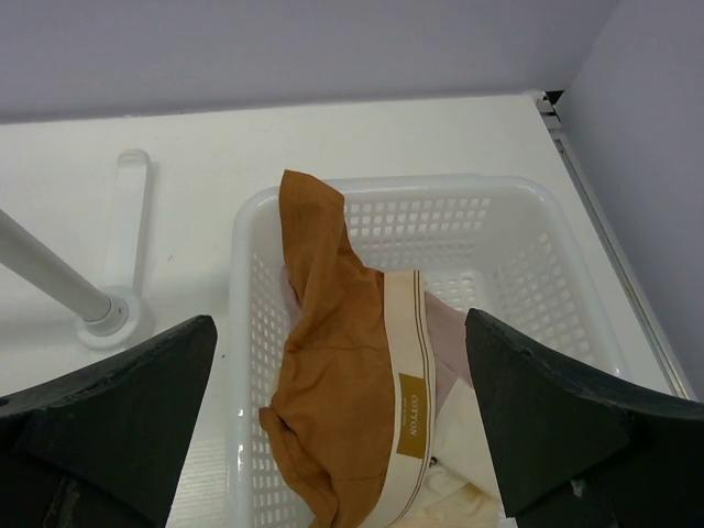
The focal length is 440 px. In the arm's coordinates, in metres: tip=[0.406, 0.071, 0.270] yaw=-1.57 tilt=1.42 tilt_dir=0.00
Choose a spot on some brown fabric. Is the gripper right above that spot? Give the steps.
Brown fabric: at (328, 418)
Where the gripper would land: (334, 419)
Error right in the picture ≈ -0.004 m
Error up in the picture ≈ 0.000 m
Picture right, in the arm's axes = (cos(yaw), sin(yaw)) = (cos(-1.57), sin(-1.57)) = (0.001, -1.000)
Picture up, in the arm's axes = (-sin(yaw), cos(yaw)) = (1.000, 0.001)
Move = error right * picture right + error up * picture up = -0.004 * (0.001, -1.000) + 0.000 * (1.000, 0.001) = (0.000, 0.004) m
New position = tip + move = (0.406, 0.071) + (0.000, 0.004) = (0.406, 0.075) m
Distance to move = sqrt(0.000^2 + 0.004^2) = 0.004 m
Lined up (within 0.02 m)? 0.004 < 0.02, so yes
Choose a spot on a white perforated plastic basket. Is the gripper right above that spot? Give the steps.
White perforated plastic basket: at (490, 241)
Where the gripper would land: (334, 419)
Error right in the picture ≈ 0.141 m
Error up in the picture ≈ 0.167 m
Picture right, in the arm's axes = (cos(yaw), sin(yaw)) = (cos(-1.57), sin(-1.57)) = (0.001, -1.000)
Picture up, in the arm's axes = (-sin(yaw), cos(yaw)) = (1.000, 0.001)
Move = error right * picture right + error up * picture up = 0.141 * (0.001, -1.000) + 0.167 * (1.000, 0.001) = (0.167, -0.141) m
New position = tip + move = (0.406, 0.071) + (0.167, -0.141) = (0.573, -0.070) m
Distance to move = sqrt(0.167^2 + (-0.141)^2) = 0.219 m
Lined up (within 0.02 m)? 0.219 >= 0.02, so no
